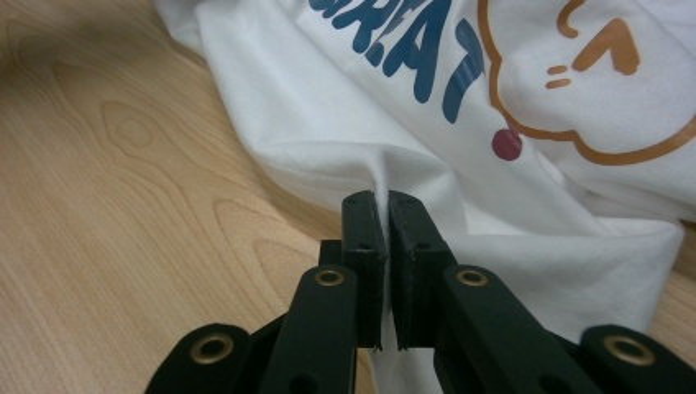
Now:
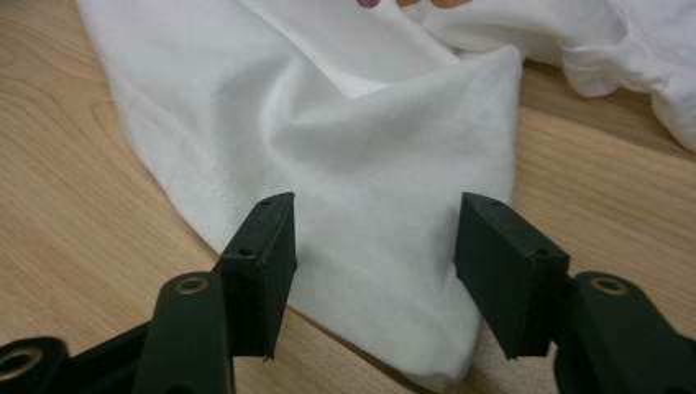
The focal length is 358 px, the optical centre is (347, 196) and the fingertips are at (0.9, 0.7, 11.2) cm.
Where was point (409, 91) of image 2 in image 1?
[547, 249]
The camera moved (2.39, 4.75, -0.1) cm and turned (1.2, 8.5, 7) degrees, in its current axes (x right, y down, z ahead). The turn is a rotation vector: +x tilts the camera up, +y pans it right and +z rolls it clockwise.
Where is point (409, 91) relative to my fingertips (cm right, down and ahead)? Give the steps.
Same point in image 1: (547, 249)
Lens distortion: small
Corrected for the turn = (547, 249) rotated by (-1.2, -8.5, -7) degrees = (488, 233)
Disparity in y = 233 - 91 = 142 px
Pixels from centre = 233 - 196 = 37 px
Depth = (focal length * move down - pixels from centre * move ahead) / disparity = (358 * 4.75 - 37 * (-0.1)) / 142 = (1700.5 - (-3.7)) / 142 = 1704.2 / 142 = 12.0 cm
Right of the camera = (x - centre x) * depth / focal length = (409 - 347) * 12.0 / 358 = 2.1 cm
Down from the camera = (y - centre y) * depth / focal length = (91 - 196) * 12.0 / 358 = -3.5 cm
Offset = (right, down, depth) - fingertips = (2.1, -3.5, 12.0) - (0.9, 0.7, 11.2) = (1.2, -4.2, 0.8) cm
Between the fingers? no
